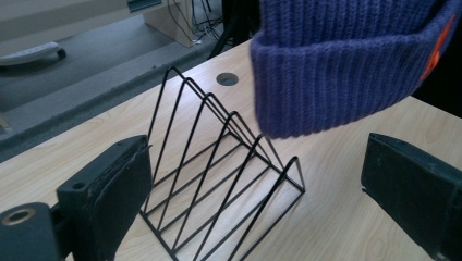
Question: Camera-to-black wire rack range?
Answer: 13.6 inches

